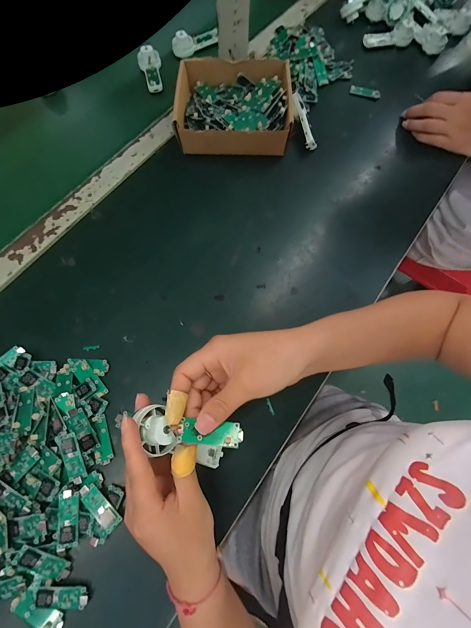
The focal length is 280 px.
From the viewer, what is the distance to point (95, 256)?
1.246 ft

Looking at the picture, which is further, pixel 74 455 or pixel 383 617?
pixel 74 455

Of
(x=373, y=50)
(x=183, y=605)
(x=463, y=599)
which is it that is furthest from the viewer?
(x=373, y=50)

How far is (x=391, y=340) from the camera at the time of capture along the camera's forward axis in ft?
0.912

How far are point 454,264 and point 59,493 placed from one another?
0.794 metres

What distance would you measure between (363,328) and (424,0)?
0.721 meters

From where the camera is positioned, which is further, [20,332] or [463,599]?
[20,332]

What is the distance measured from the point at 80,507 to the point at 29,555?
5.3 centimetres

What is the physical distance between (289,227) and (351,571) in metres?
0.462

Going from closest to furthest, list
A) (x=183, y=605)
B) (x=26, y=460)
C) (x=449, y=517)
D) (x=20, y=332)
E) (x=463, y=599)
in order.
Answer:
(x=463, y=599) → (x=449, y=517) → (x=183, y=605) → (x=26, y=460) → (x=20, y=332)

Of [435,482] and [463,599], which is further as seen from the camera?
[435,482]

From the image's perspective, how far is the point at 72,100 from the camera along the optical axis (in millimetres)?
509

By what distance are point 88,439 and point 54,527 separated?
0.082 meters

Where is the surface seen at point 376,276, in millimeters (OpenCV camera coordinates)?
(268, -71, 534)

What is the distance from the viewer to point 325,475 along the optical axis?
12.40 inches

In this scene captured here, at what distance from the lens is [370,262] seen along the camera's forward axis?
0.531 metres

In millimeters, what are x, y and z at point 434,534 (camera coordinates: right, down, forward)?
(114, 127, 162)

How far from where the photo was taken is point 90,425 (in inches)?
12.14

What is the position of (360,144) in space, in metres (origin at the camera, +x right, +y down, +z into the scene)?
(0.213, -0.288, 0.478)

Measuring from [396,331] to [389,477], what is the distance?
0.450 feet

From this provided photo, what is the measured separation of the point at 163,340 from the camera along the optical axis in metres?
0.352

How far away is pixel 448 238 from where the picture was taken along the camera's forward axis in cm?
56.9

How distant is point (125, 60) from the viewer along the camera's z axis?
51.0 cm
